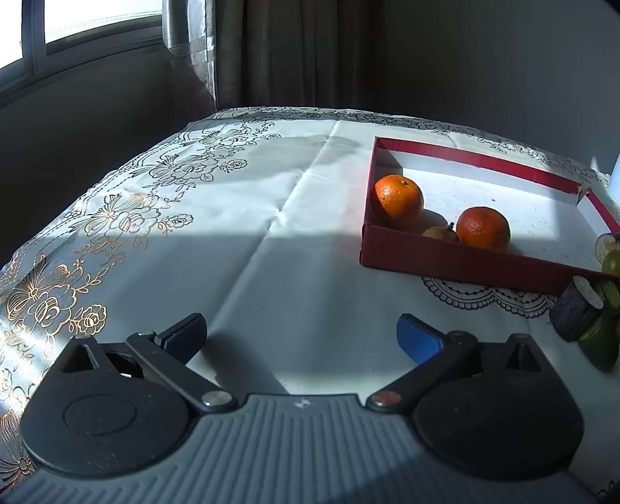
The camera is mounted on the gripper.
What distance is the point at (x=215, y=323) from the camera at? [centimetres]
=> 15.9
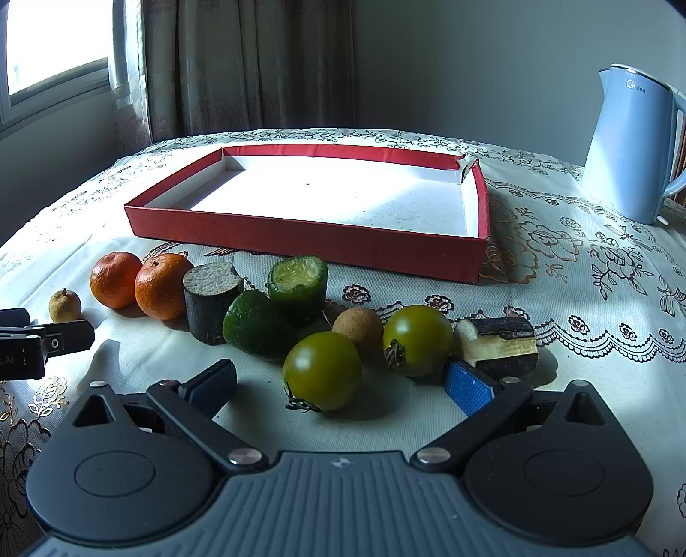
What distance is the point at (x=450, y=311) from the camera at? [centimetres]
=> 18.6
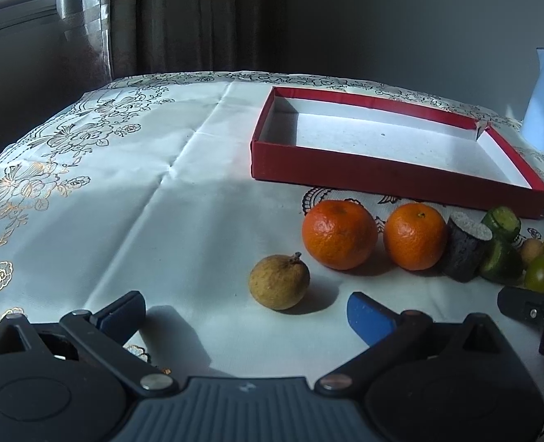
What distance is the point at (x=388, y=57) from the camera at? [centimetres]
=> 104.7
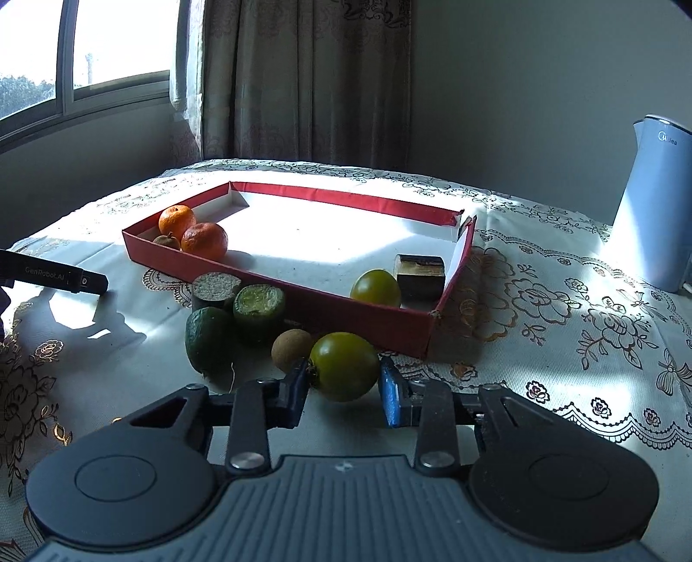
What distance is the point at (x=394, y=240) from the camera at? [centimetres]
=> 33.1
